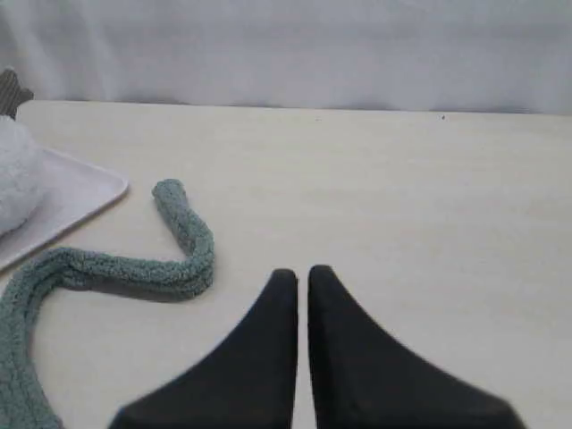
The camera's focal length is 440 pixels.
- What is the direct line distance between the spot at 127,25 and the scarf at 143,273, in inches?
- 18.3 in
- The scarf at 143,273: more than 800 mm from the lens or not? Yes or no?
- No
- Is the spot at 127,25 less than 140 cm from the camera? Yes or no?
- Yes
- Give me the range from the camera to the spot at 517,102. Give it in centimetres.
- 67.1 cm
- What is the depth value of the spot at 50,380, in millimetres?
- 306 mm
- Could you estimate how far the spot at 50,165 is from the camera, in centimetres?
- 54.8 cm
